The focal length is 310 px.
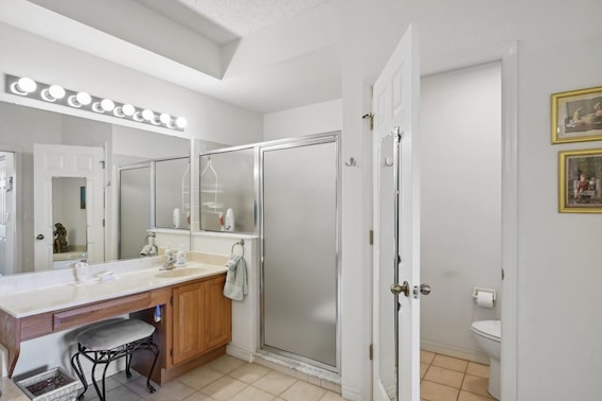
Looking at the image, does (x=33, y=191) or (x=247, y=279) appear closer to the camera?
(x=33, y=191)

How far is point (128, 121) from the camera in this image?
2.60m

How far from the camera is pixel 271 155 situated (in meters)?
2.59

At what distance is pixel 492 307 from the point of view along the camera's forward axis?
2409mm

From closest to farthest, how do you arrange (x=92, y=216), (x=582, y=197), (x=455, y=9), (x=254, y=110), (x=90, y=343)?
(x=582, y=197) → (x=455, y=9) → (x=90, y=343) → (x=92, y=216) → (x=254, y=110)

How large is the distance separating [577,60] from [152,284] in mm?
2720

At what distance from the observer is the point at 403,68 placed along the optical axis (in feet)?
4.57

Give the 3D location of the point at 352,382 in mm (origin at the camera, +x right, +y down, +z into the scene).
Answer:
(350, 1228, 2043)

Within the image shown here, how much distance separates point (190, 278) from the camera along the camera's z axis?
2356mm

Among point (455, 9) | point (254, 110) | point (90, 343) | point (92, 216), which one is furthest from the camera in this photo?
point (254, 110)

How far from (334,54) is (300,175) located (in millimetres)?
925

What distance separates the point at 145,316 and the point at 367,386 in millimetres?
1727

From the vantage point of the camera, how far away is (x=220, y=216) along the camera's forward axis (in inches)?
116

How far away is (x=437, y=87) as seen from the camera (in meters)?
2.69

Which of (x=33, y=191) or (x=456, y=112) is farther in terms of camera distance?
(x=456, y=112)

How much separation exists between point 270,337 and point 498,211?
7.08 ft

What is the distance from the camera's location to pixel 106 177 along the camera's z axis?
7.99 ft

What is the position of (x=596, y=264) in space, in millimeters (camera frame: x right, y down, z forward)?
(1319, 286, 1328)

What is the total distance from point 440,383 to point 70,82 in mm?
3488

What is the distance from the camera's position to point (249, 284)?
8.62ft

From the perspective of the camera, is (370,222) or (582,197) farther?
(370,222)

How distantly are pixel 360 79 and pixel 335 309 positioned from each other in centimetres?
163

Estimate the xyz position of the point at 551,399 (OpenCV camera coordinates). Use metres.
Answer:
(1.18, 0.93, 1.40)
